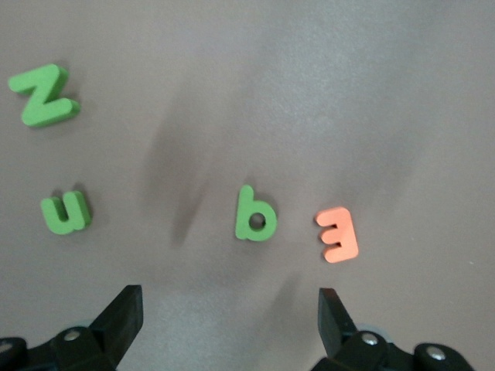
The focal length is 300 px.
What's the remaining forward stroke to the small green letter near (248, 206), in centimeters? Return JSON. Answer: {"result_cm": 2.2}
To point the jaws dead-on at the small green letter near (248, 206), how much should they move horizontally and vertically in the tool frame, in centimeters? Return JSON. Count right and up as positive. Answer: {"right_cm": 0.9, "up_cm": 5.0}
